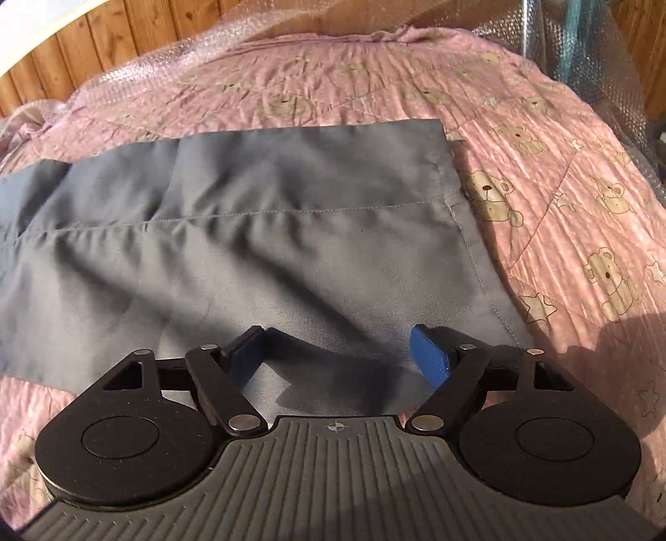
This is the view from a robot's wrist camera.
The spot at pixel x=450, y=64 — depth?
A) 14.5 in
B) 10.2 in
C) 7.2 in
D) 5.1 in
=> A)
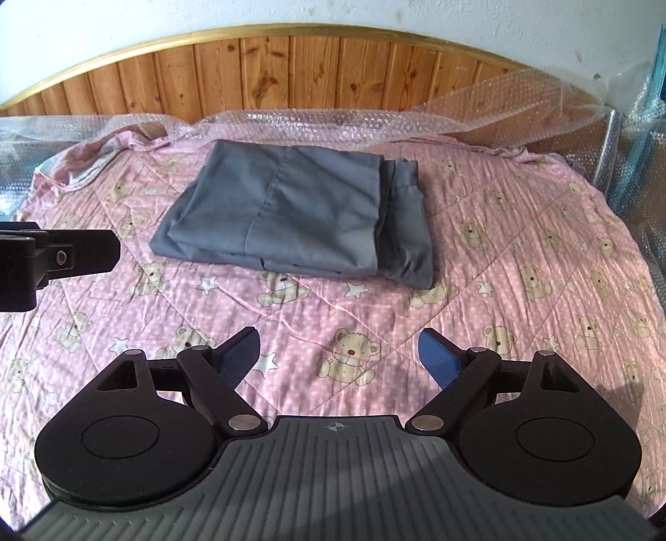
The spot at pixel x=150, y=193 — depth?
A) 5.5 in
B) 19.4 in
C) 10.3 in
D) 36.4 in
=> B)
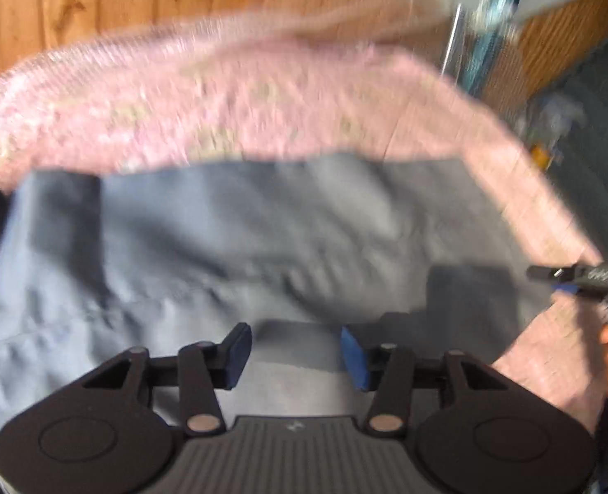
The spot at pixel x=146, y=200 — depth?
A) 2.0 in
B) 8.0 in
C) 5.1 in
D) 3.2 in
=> B)
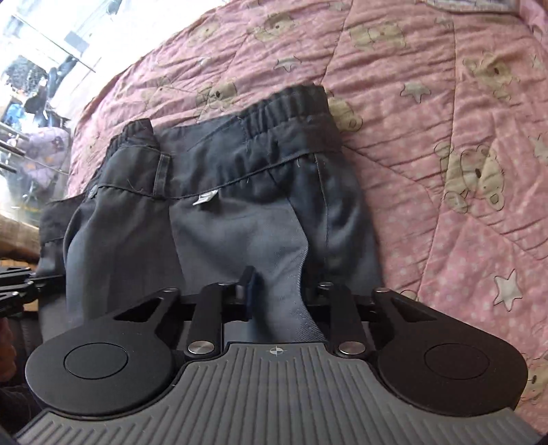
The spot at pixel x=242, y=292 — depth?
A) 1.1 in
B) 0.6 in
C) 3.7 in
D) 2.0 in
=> C)
